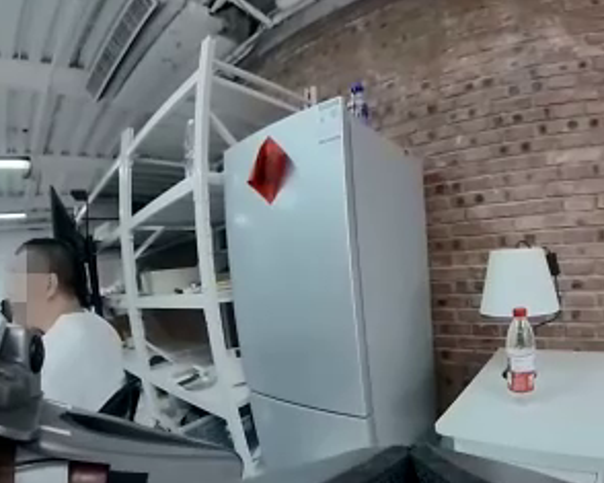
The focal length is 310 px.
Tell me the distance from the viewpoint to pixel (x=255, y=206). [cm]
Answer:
98.2 cm
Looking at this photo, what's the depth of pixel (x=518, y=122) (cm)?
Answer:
93.7 cm
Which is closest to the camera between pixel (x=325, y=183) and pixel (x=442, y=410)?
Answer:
Pixel (x=325, y=183)
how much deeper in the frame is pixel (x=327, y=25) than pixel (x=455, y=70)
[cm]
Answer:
51.4 cm
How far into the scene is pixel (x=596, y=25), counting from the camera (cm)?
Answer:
71.2 cm
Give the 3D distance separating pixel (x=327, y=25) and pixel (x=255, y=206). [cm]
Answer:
129.4 cm
